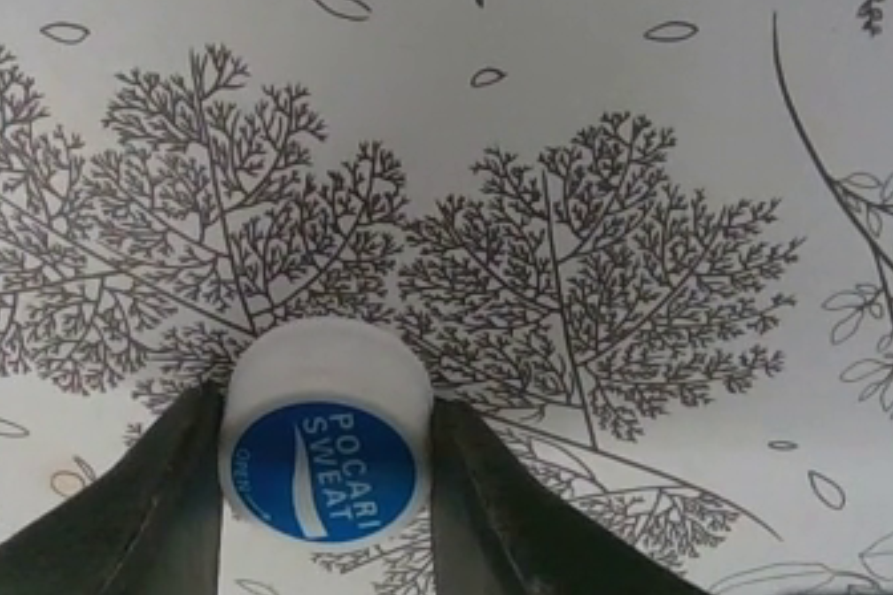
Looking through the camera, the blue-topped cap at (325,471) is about 13.9 centimetres away.
